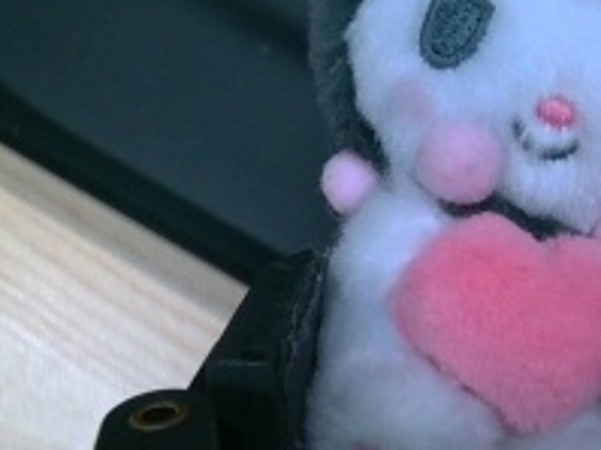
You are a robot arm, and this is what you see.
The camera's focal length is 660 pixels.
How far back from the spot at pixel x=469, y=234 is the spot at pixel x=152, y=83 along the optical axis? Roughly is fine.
130 millimetres.
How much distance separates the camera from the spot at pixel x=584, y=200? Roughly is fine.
72 millimetres.
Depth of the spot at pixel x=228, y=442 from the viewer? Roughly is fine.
75 millimetres.
